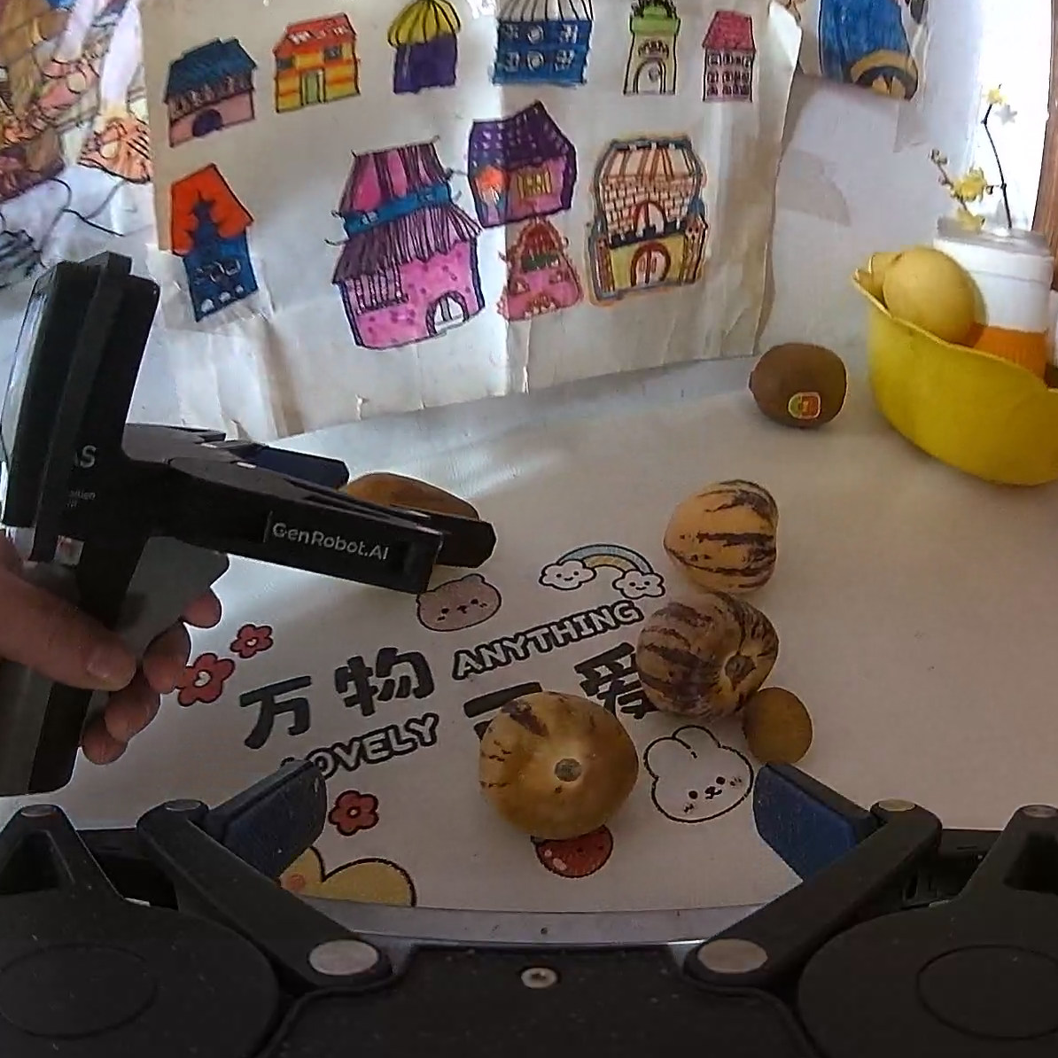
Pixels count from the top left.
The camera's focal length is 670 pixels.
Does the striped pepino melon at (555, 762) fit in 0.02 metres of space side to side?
No.
